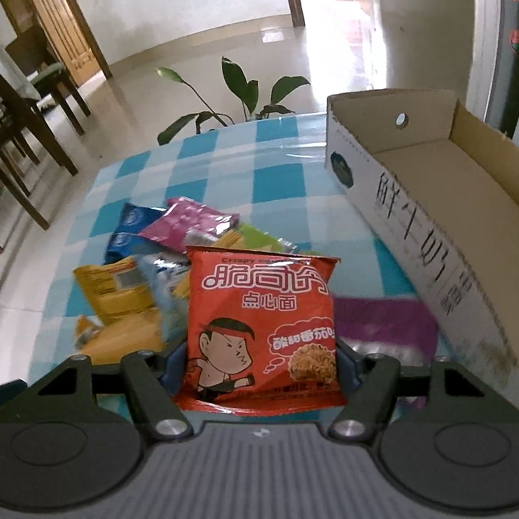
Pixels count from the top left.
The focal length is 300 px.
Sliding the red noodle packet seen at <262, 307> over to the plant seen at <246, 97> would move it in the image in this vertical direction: up.
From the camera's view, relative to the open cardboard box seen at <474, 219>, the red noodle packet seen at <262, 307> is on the left.
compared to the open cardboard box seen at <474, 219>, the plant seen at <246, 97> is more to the left in this shot.
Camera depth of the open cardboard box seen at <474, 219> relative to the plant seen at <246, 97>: closer.
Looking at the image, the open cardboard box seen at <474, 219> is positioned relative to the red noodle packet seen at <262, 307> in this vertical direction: up.
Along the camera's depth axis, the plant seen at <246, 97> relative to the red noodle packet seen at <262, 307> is farther.
